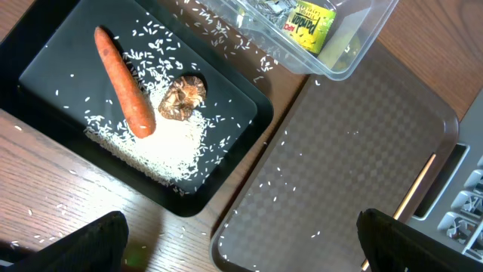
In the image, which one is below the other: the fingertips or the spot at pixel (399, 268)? the spot at pixel (399, 268)
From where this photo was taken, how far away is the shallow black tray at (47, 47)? 27.8 centimetres
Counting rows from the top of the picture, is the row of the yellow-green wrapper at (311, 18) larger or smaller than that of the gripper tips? smaller
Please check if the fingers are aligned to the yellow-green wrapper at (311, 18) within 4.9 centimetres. no
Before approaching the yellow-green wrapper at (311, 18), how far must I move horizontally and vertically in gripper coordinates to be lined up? 9.0 centimetres right; 7.0 centimetres up
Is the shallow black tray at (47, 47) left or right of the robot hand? left
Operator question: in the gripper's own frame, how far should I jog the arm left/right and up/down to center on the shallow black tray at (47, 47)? 22.4 centimetres left; 4.1 centimetres up
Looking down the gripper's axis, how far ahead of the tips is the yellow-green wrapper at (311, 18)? 28.9 centimetres
